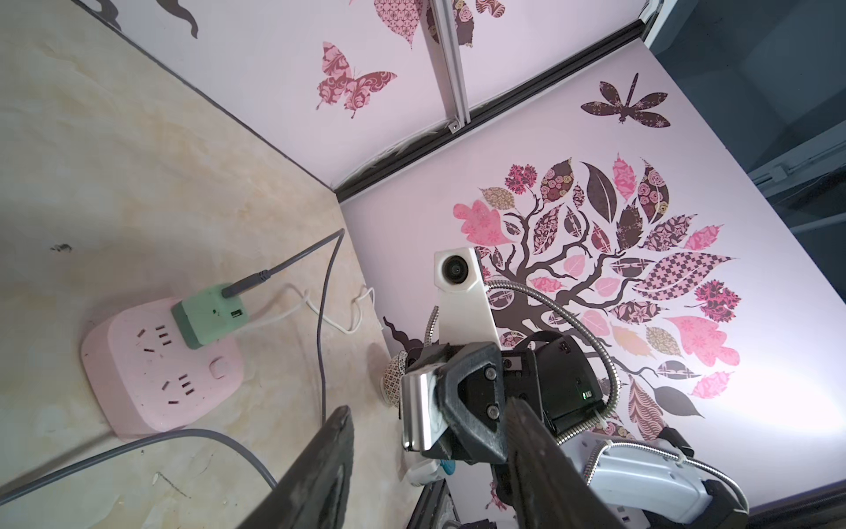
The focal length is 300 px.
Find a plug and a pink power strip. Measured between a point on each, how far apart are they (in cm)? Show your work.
Plug: at (209, 314), depth ≈ 24.8 cm
Pink power strip: at (160, 382), depth ≈ 22.2 cm
Difference across the image ≈ 4.7 cm
Depth difference = 24.8 - 22.2 = 2.6 cm
Total distance = sqrt(difference across the image^2 + depth difference^2) = sqrt(4.7^2 + 2.6^2) = 5.4 cm
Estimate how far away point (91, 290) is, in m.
0.231
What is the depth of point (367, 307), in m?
0.723
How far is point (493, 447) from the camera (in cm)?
16.0
